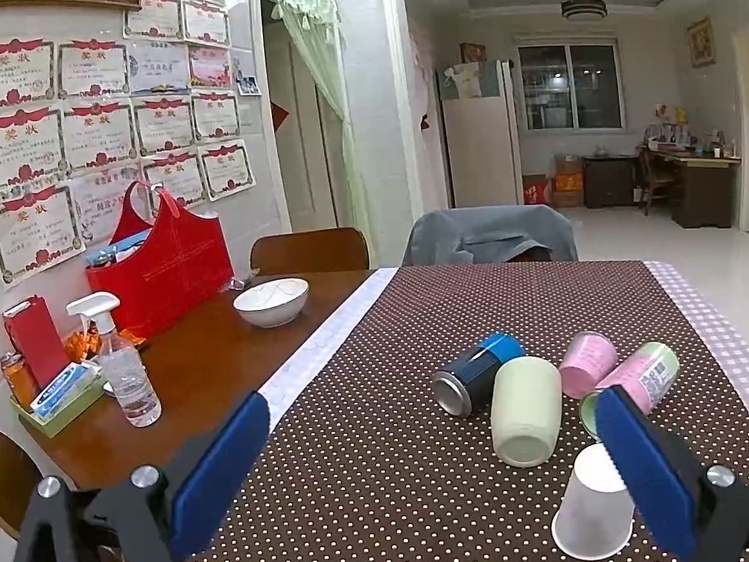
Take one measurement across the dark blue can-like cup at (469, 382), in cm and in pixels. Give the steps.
Actual span ~ 12.4 cm
Opposite edges: (439, 404), (521, 346)
Span in pixels = sqrt((521 - 439)**2 + (404 - 346)**2) = 100 px
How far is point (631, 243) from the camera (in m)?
3.114
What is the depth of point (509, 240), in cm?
115.6
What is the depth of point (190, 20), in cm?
102.2
